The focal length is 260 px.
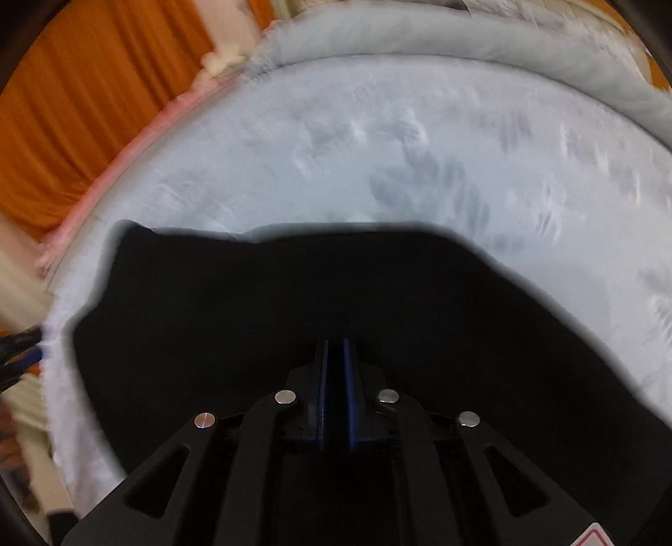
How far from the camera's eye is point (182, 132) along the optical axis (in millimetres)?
521

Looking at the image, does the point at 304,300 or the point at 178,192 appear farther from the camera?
the point at 178,192

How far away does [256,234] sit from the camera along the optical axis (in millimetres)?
188

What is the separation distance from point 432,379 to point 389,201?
0.119 meters

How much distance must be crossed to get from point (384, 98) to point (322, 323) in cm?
31.6

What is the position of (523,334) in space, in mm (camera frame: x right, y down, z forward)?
(94, 26, 106)

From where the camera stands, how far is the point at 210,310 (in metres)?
0.160

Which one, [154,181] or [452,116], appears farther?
[154,181]

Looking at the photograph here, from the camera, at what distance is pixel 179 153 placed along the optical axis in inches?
15.80

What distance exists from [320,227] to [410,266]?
7.1 centimetres

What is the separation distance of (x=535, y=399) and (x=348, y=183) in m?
0.190

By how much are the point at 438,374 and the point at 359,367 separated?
39mm

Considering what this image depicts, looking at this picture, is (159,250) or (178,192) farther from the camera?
(178,192)

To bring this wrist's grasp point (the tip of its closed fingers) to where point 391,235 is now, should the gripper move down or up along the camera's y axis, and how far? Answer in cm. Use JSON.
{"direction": "up", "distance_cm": 6.4}

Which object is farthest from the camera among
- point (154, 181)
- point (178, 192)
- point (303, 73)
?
point (303, 73)

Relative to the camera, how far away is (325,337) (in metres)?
0.129

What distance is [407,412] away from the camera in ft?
0.232

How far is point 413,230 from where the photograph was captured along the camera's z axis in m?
0.150

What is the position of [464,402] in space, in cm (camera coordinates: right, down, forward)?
(5.7, 5.4, 9.8)

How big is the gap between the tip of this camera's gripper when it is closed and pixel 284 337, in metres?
0.031

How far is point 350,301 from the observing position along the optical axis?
136mm

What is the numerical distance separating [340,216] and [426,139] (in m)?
0.122

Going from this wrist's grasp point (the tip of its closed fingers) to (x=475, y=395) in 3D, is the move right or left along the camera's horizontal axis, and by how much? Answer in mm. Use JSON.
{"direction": "right", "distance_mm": 61}

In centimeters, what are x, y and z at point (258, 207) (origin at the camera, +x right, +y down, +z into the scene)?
(-6.6, -6.3, 20.8)

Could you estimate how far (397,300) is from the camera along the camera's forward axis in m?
0.130

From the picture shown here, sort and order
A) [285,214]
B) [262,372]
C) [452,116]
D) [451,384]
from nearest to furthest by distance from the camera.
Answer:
1. [451,384]
2. [262,372]
3. [285,214]
4. [452,116]

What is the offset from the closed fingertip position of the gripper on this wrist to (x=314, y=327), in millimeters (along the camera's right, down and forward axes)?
(-13, -13, 5)
